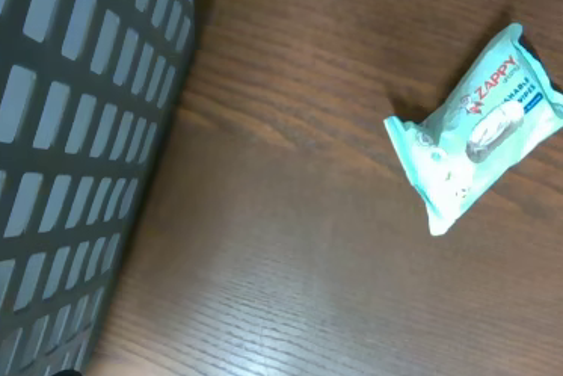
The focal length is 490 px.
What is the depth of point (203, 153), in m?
0.352
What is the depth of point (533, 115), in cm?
29.9
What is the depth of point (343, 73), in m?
0.342
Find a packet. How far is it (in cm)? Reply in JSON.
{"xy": [504, 110], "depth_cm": 29.7}
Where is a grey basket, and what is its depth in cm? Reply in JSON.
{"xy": [11, 53], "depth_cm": 15.7}
